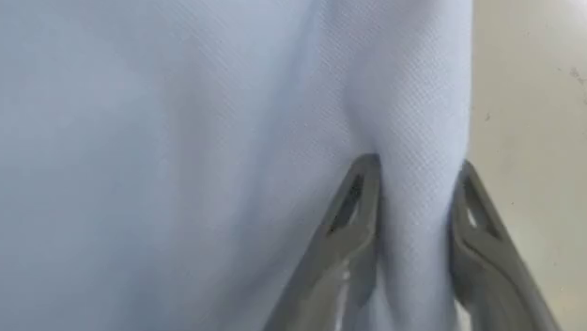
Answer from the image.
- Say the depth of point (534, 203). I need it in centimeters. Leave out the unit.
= 71
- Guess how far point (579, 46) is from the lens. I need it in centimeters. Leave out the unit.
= 81
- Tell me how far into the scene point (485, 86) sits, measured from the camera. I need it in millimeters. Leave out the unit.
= 715
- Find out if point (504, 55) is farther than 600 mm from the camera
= yes
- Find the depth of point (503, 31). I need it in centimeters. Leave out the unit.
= 75
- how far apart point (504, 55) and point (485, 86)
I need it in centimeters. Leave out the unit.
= 8
